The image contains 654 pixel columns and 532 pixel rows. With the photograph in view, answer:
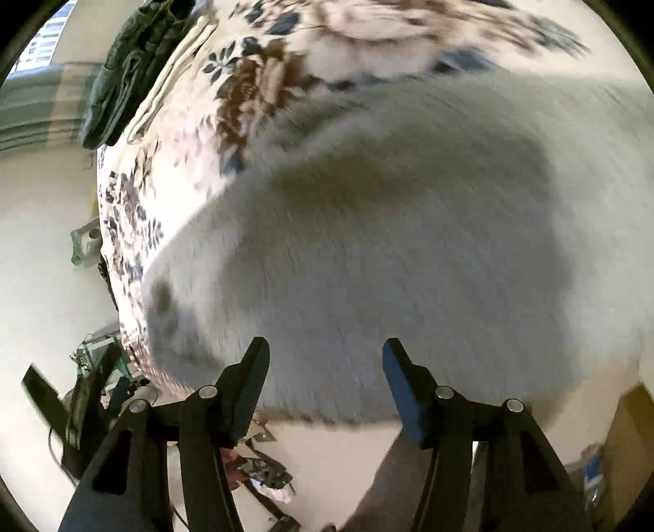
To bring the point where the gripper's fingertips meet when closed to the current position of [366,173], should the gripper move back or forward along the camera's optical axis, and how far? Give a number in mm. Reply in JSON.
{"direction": "forward", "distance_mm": 51}

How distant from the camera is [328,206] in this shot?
0.649 feet

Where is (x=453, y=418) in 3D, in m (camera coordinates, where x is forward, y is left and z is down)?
(0.061, -0.040, 0.044)

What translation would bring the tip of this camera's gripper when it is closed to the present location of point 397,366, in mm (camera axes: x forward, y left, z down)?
(-35, -28, 0)

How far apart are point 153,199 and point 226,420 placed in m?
0.456

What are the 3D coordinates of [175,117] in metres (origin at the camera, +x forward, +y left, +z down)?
(0.303, 0.252, -0.269)

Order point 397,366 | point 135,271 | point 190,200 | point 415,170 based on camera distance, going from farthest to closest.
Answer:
1. point 135,271
2. point 190,200
3. point 415,170
4. point 397,366

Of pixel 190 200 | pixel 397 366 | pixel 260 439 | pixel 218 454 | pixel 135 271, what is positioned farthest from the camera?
pixel 260 439

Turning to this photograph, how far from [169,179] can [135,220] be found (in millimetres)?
202

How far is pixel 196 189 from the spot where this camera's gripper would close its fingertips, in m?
0.287

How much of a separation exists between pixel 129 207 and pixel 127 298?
11.34 inches

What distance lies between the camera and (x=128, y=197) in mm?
443

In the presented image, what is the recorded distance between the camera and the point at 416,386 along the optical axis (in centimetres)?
8.0

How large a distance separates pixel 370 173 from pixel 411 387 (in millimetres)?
155

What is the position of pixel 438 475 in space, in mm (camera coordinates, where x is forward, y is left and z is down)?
(42, -28, 49)

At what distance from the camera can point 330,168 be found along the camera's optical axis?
0.633ft

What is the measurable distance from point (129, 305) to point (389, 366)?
76.7 cm

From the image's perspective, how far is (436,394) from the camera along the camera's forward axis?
0.073 m

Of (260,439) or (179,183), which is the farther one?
(260,439)

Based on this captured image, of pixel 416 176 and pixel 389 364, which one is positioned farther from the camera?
pixel 416 176

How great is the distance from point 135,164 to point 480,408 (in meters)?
0.653

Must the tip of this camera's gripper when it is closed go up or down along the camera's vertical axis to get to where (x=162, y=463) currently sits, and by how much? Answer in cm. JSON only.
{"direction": "down", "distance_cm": 2.2}

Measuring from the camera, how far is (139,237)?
0.427 m

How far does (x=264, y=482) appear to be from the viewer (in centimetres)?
126.0

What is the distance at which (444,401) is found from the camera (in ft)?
0.227

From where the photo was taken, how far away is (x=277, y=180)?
0.221 meters

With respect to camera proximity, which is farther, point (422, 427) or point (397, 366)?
point (397, 366)
